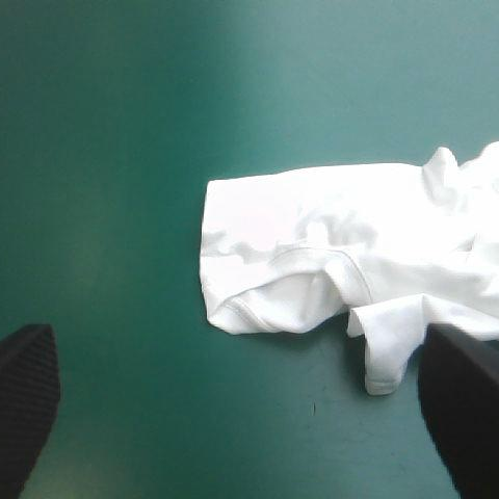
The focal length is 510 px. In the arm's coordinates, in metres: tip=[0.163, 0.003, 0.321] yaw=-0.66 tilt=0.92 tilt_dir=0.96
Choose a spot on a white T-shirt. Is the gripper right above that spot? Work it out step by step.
White T-shirt: at (405, 246)
Spot straight below the gripper: (275, 479)
Error right in the image ≈ 0.115 m
Error up in the image ≈ 0.162 m
Image right, in the arm's axes = (cos(yaw), sin(yaw)) = (cos(-0.66), sin(-0.66)) = (0.790, -0.613)
Image up, in the arm's axes = (-sin(yaw), cos(yaw)) = (0.613, 0.790)
Move = error right * image right + error up * image up = 0.115 * (0.790, -0.613) + 0.162 * (0.613, 0.790) = (0.190, 0.057) m
Target = tip + move = (0.163, 0.003) + (0.190, 0.057) = (0.353, 0.060) m
Distance to move = sqrt(0.190^2 + 0.057^2) = 0.198 m
Lined up (within 0.02 m)? 0.198 >= 0.02, so no
